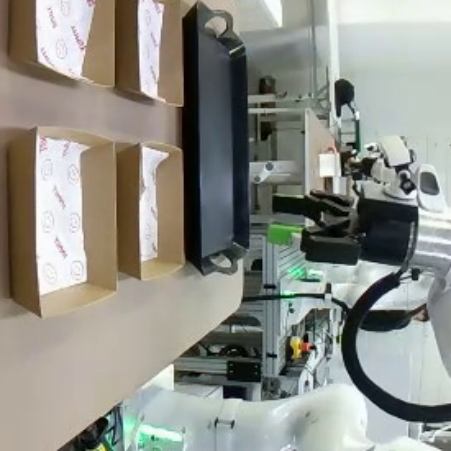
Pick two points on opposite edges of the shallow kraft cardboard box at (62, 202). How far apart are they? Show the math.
Actual size ≈ 15.7 cm
Edge pixels: (61, 128), (64, 312)
Size in pixels = √((64 − 61)² + (312 − 128)²) = 184 px
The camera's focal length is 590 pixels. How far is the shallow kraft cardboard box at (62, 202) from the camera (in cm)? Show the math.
Distance = focal length × actual size ÷ size in pixels = 590 × 15.7 ÷ 184 = 50.3 cm
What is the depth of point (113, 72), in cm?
59.5
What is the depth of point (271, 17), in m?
1.52
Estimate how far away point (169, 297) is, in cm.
76.2
